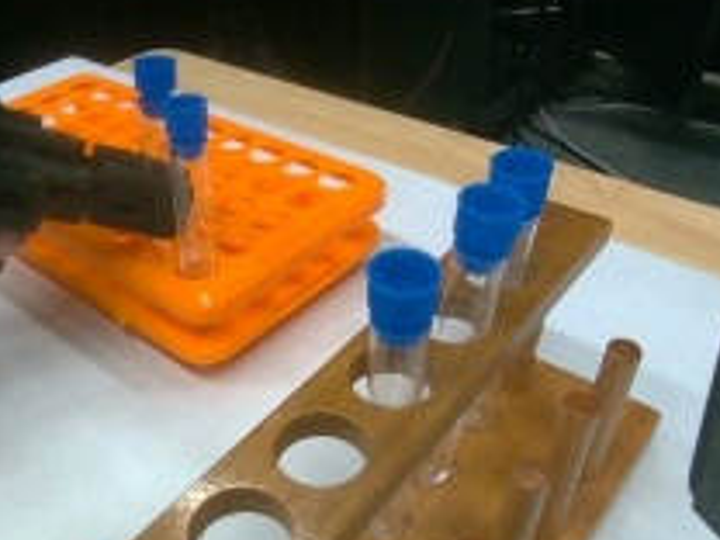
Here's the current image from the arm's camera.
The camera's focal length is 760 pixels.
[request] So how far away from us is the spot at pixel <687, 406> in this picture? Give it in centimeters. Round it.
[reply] 31 centimeters
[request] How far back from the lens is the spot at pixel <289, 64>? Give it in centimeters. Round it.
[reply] 178 centimeters
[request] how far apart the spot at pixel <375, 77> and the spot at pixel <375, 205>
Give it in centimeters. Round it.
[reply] 142 centimeters
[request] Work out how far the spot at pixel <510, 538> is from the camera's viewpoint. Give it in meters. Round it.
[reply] 0.20 meters
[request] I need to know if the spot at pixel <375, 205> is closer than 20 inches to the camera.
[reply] Yes
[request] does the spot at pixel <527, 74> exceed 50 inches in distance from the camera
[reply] Yes
